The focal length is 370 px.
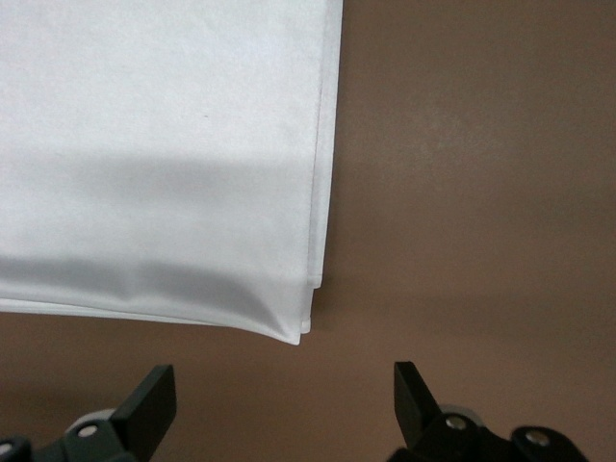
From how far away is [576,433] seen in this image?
0.302 meters

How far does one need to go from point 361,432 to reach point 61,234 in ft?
0.927

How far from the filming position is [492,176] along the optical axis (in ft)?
0.877

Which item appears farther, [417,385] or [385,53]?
[385,53]

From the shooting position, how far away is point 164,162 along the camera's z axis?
0.267m

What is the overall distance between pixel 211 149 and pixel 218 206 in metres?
0.041

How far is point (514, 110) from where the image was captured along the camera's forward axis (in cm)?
25.9

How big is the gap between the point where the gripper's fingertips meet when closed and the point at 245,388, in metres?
0.158

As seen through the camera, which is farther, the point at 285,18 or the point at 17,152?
the point at 17,152

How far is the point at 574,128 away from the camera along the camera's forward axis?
0.260 metres

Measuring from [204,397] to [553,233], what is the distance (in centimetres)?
30.1

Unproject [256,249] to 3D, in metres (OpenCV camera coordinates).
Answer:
(-0.039, 0.012, 0.270)

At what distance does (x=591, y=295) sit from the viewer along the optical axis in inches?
11.07

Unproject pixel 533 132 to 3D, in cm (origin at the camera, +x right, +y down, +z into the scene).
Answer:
(15.8, -7.1, 26.1)

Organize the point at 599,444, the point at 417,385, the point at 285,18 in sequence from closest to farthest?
the point at 417,385 → the point at 285,18 → the point at 599,444

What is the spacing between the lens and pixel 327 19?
245 millimetres

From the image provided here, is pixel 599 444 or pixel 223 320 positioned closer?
pixel 223 320

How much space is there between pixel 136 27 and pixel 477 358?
13.78 inches

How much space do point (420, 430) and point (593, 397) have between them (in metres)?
0.275

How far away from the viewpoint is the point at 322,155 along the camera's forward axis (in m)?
0.262

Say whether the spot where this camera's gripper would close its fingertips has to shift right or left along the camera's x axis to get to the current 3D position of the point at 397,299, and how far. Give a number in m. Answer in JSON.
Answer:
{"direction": "right", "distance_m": 0.077}

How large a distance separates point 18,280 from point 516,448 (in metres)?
0.332

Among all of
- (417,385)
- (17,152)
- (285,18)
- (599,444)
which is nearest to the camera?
(417,385)

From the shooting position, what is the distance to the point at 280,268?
27.0 centimetres

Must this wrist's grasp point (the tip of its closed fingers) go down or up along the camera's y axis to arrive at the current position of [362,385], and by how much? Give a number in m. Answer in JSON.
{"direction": "down", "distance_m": 0.063}

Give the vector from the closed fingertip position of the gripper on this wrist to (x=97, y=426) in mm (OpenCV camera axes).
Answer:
(-50, -4, -58)

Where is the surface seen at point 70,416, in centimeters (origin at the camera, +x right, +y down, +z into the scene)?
(-20.1, 15.4, 31.0)
